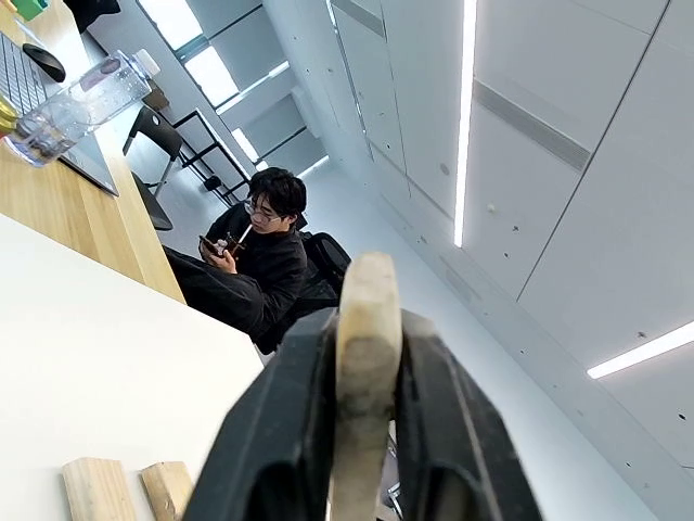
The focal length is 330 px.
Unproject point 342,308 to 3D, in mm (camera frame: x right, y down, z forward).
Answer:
(-3, 5, 76)

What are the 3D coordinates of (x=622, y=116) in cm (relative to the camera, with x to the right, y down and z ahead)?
(132.1, -84.2, 162.0)

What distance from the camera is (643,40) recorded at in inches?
54.33

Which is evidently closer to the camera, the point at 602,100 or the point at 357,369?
the point at 357,369

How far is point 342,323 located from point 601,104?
2242 mm

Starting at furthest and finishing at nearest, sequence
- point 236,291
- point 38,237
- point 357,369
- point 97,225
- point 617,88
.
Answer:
point 617,88
point 236,291
point 97,225
point 38,237
point 357,369

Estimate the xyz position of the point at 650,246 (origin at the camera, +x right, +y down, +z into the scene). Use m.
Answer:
(1.646, -0.222, 1.837)

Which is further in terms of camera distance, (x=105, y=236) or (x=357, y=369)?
(x=105, y=236)

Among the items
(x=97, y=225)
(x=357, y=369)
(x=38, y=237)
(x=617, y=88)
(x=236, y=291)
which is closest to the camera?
(x=357, y=369)

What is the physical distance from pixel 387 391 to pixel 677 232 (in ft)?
7.58

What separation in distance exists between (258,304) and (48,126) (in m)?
0.73

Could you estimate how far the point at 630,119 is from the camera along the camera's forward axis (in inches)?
62.71

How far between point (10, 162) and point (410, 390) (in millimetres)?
625

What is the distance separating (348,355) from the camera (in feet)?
0.23

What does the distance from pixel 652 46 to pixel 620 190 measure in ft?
2.30

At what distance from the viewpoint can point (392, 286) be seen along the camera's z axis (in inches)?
3.24

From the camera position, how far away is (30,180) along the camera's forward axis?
447 mm

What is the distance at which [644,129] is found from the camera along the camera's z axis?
5.134 feet

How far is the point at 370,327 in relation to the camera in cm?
6.8

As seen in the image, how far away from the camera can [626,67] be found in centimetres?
149.2

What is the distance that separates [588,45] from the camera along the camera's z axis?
1.58 meters

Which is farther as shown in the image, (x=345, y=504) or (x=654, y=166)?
(x=654, y=166)

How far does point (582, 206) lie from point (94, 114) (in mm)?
2434
